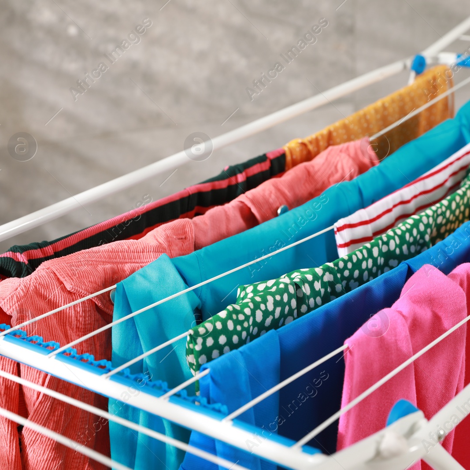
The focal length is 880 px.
Estimate the camera's range to the blue garment at x=330, y=209. (Unit: m) Digits only. 1.24
